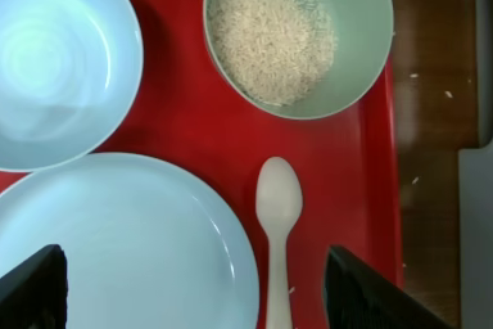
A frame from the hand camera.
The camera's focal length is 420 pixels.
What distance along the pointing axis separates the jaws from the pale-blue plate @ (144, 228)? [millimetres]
139 millimetres.
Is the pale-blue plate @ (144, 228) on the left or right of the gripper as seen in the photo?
Left.
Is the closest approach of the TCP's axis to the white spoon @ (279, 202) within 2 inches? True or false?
False.
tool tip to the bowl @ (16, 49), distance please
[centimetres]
20.2 centimetres.
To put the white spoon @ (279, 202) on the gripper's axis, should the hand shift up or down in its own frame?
Down.
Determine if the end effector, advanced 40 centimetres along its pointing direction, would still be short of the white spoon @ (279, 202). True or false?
False.
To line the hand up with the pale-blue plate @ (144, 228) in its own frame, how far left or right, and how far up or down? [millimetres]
Left: 34 millimetres, down: 108 millimetres.
